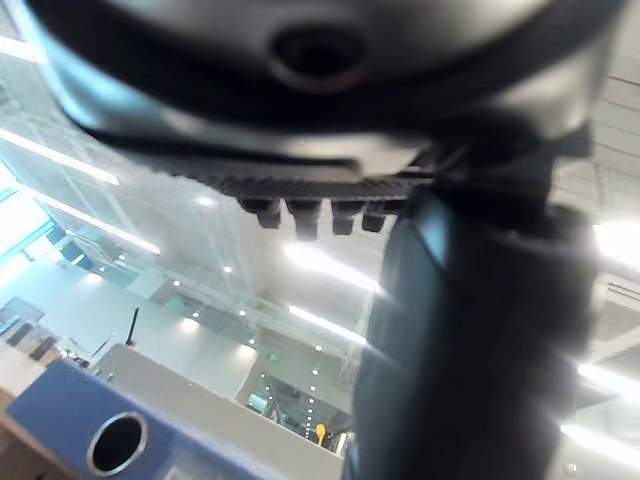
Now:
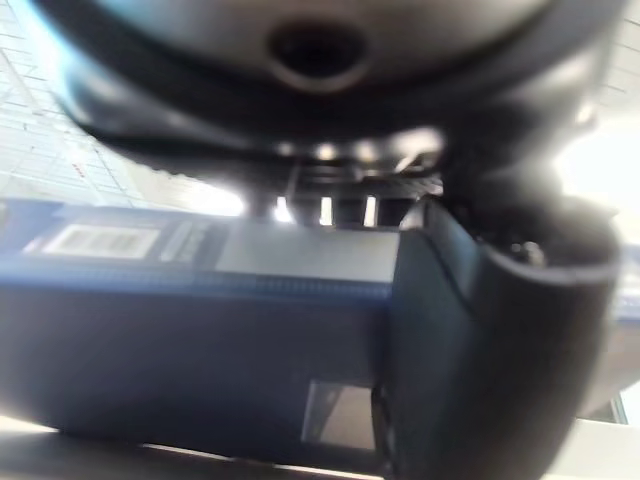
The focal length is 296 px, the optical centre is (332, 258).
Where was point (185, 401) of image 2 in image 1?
out of view
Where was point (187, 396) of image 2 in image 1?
out of view
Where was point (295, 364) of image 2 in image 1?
out of view
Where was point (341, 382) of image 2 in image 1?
out of view
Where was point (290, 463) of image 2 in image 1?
out of view
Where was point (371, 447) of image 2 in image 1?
out of view
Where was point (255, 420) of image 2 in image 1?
out of view
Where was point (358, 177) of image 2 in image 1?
on the gripper
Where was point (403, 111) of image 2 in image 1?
on the gripper
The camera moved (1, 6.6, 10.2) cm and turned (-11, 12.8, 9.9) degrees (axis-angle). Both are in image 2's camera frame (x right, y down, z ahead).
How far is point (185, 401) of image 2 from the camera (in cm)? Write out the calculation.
In image 1: out of view, so can't triangulate
Estimated depth: about 10.6 cm
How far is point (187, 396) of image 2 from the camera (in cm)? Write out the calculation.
In image 1: out of view, so can't triangulate
Estimated depth: about 10.4 cm
